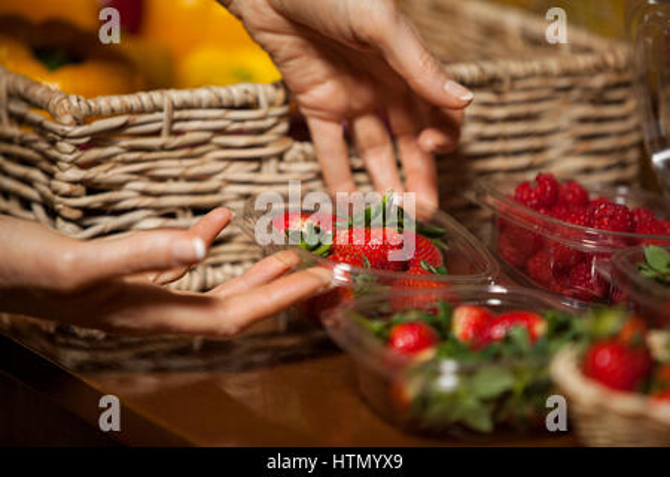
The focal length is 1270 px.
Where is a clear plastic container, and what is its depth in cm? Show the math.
Position in the image: (371, 279)
Edges: (264, 252), (496, 264)
Size in the image = sqrt((496 - 264)^2 + (264 - 252)^2) = 232 px
True size ≈ 14.7 cm
Distance = focal length * true size / size in the image = 1270 * 14.7 / 232 = 80.5 cm
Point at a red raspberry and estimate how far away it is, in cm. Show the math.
Position in the image: (538, 193)
Edges: (514, 198), (557, 188)
Size in the image = sqrt((557 - 514)^2 + (198 - 188)^2) = 44 px
True size ≈ 3.0 cm
Distance = focal length * true size / size in the image = 1270 * 3.0 / 44 = 86.6 cm
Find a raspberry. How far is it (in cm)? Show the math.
Position in the image: (517, 243)
Edges: (499, 237), (536, 251)
Size in the image = sqrt((536 - 499)^2 + (251 - 237)^2) = 40 px
True size ≈ 2.6 cm
Distance = focal length * true size / size in the image = 1270 * 2.6 / 40 = 82.5 cm
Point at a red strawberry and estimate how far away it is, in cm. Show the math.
Position in the image: (369, 246)
Edges: (334, 240), (405, 263)
Size in the image = sqrt((405 - 334)^2 + (263 - 240)^2) = 75 px
True size ≈ 4.6 cm
Distance = focal length * true size / size in the image = 1270 * 4.6 / 75 = 77.9 cm
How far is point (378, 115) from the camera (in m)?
0.90
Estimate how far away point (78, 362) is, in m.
0.77
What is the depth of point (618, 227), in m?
0.81
